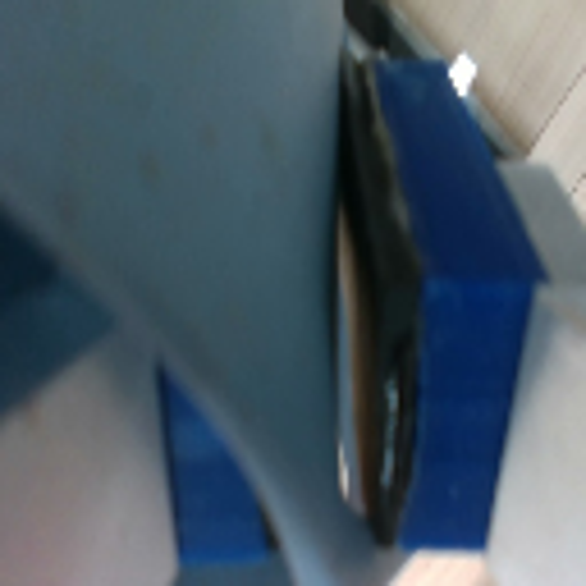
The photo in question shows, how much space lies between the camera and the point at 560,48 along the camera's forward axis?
30.0 cm
